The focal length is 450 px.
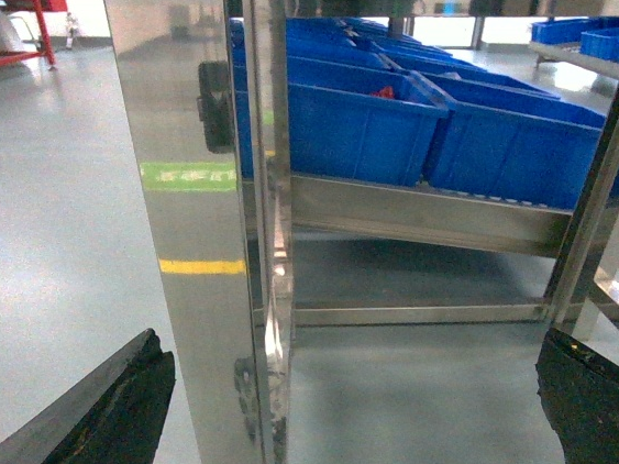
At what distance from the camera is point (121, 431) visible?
0.256 ft

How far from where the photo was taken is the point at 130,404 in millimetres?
80

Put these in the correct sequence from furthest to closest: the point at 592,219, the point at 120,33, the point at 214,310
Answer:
1. the point at 592,219
2. the point at 214,310
3. the point at 120,33

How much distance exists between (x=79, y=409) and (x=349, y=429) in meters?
0.73

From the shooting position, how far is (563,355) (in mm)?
90

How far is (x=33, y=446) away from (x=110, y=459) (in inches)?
0.55

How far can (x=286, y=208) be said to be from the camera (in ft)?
2.38

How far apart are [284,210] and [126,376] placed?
643 millimetres

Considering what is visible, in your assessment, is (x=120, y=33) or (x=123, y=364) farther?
(x=120, y=33)

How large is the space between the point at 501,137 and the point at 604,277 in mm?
313

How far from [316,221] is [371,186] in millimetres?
125

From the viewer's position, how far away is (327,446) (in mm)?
697

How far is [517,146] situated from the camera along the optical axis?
33.64 inches

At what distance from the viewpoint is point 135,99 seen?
0.14 meters

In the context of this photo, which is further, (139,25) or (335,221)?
(335,221)

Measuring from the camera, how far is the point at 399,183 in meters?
0.88

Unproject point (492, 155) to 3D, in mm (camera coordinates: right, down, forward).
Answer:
(355, -149, 862)

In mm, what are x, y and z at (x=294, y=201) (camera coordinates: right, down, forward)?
(-30, -56, 838)

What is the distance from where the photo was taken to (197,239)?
16.9cm

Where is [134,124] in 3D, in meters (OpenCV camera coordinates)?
(-0.058, -0.036, 0.149)

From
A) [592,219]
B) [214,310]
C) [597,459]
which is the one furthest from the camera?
[592,219]

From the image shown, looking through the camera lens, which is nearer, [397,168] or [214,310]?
[214,310]
